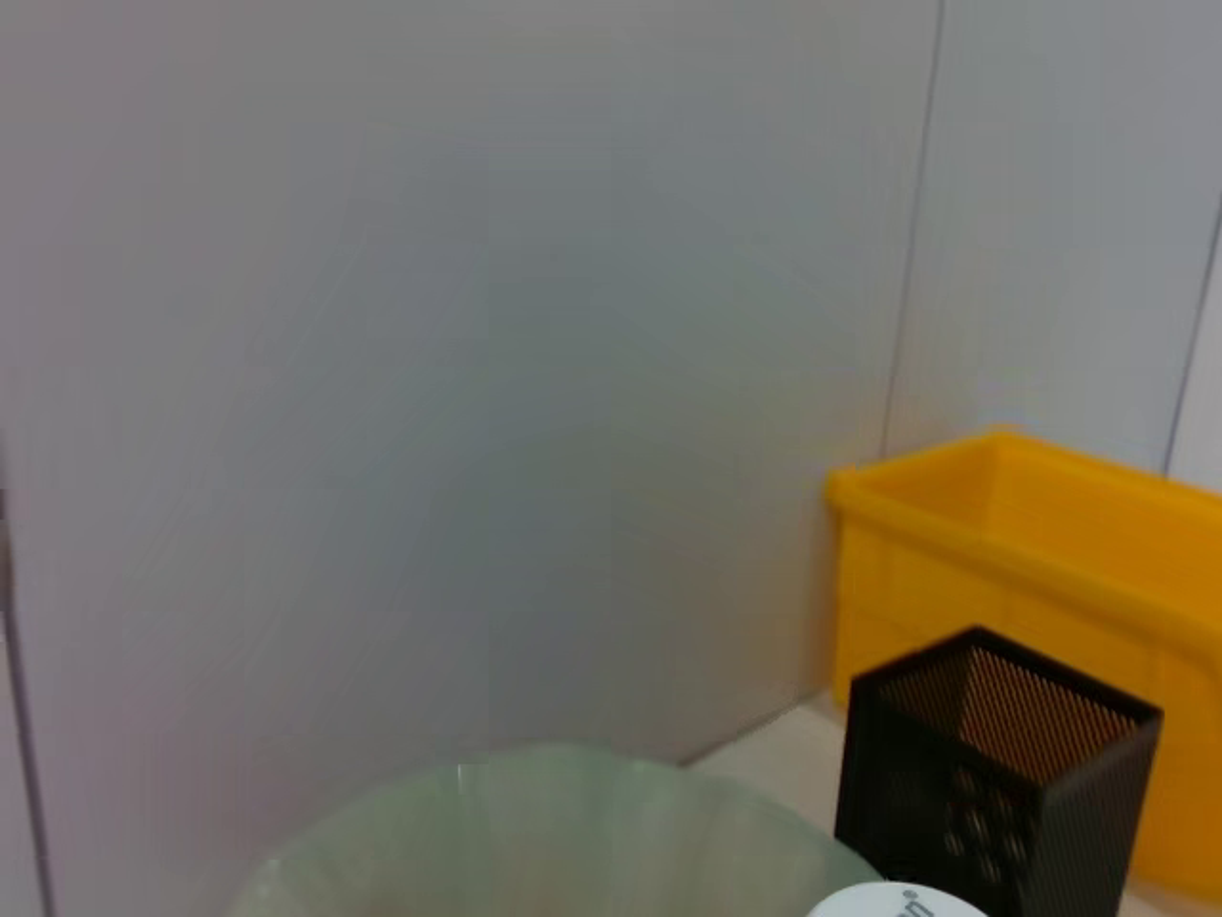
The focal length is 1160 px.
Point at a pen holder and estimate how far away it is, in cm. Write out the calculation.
Pixel: (993, 786)
Edge pixels: (844, 738), (1140, 808)
Size in the image = √((1140 - 844)² + (808 - 738)²) = 304 px
Real size ≈ 9.6 cm
Depth = focal length × real size / size in the image = 1160 × 9.6 / 304 = 36.6 cm
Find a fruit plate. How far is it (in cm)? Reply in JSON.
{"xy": [535, 820], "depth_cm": 39.9}
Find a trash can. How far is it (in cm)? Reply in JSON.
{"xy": [1032, 554], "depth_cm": 47.4}
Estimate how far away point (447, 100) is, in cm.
35.3
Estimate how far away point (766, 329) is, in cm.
49.4
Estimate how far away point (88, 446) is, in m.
0.304
